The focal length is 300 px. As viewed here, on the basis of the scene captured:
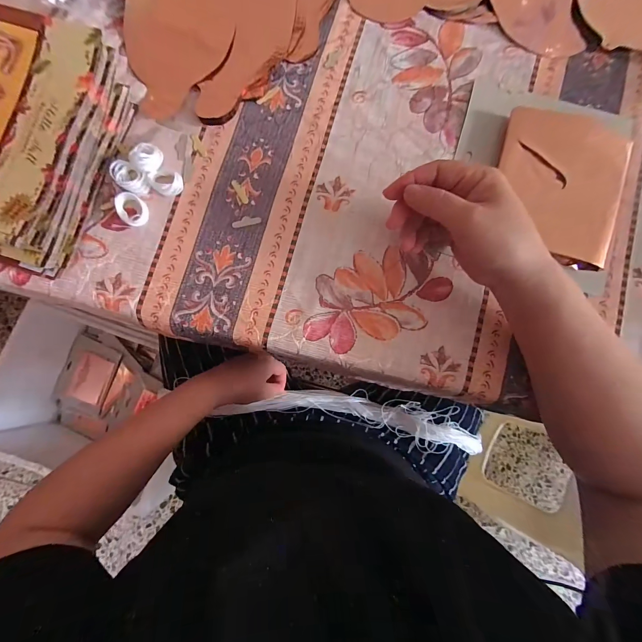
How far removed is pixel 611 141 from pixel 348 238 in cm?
27.3

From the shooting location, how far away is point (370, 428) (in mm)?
427

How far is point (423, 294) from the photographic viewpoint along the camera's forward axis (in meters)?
0.29

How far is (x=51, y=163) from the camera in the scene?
0.26m

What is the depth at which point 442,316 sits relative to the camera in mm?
284

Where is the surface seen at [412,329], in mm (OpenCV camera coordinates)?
(85, 9, 281)

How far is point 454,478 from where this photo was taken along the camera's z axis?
432mm

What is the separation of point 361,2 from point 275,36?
0.10 meters

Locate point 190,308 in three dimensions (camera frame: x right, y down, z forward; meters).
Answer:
(-0.124, -0.012, 0.282)

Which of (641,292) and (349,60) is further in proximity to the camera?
(349,60)

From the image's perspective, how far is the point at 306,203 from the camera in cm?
29.8

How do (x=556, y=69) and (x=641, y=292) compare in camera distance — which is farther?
(x=556, y=69)

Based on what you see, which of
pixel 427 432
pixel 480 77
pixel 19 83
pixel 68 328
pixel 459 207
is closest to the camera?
pixel 459 207

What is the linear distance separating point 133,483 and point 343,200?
35.4 centimetres

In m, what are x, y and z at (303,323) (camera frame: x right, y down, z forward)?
(-0.017, 0.003, 0.280)

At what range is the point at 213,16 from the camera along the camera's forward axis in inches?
12.61

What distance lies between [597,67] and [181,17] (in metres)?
0.44

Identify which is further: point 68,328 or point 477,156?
point 68,328

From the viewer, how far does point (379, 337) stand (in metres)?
0.28

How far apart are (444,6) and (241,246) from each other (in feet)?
1.12

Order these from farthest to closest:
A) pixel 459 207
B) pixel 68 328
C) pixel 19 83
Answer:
pixel 68 328 → pixel 19 83 → pixel 459 207

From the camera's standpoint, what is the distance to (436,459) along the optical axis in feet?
1.38

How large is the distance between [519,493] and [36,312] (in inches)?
56.93
